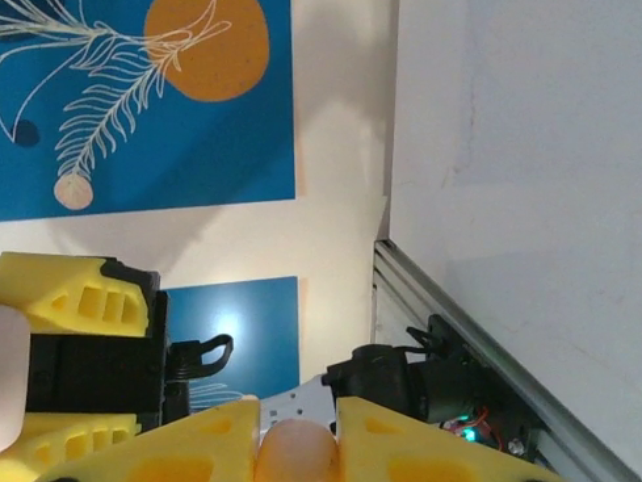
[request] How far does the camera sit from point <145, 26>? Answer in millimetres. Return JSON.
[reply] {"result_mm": 635}
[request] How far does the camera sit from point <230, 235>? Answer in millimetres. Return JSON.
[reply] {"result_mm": 756}
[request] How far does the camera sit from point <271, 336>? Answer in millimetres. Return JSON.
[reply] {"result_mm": 832}
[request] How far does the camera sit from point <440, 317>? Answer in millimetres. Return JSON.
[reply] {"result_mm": 606}
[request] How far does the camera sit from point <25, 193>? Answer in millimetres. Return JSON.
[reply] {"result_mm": 669}
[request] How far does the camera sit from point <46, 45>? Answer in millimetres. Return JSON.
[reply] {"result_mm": 616}
